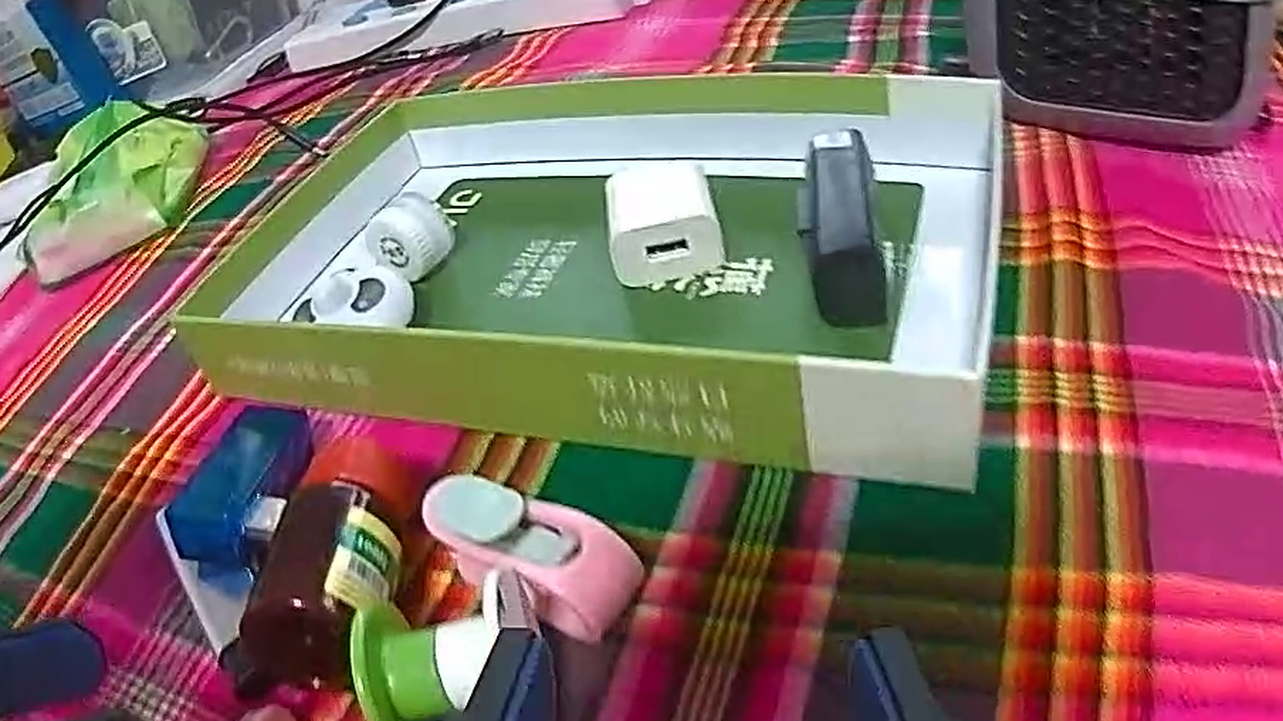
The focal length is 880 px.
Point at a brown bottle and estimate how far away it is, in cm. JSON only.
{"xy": [322, 568], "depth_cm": 16.4}
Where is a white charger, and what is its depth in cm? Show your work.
Location: (663, 227)
Edges: (608, 233), (717, 214)
Apparent size = √((717 - 608)² + (233 - 214)²) = 111 px
True size ≈ 3.2 cm
Depth = focal length × true size / apparent size = 880 × 3.2 / 111 = 25.4 cm
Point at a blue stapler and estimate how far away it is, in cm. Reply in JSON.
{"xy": [237, 483], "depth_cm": 20.1}
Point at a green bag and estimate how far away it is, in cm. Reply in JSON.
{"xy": [117, 178], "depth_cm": 36.1}
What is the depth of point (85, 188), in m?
0.357
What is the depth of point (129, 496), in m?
0.239
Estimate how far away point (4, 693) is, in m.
0.132
